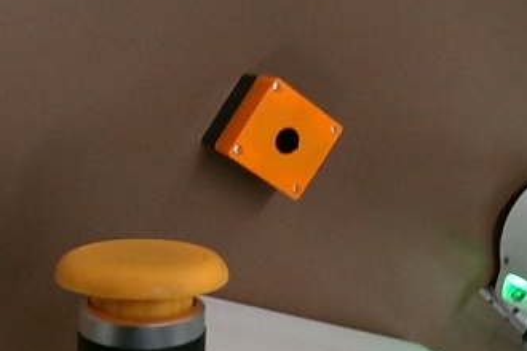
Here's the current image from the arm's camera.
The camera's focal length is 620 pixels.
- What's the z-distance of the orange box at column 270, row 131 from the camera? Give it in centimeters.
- 48.8 centimeters
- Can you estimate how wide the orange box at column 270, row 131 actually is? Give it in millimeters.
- 96 millimeters
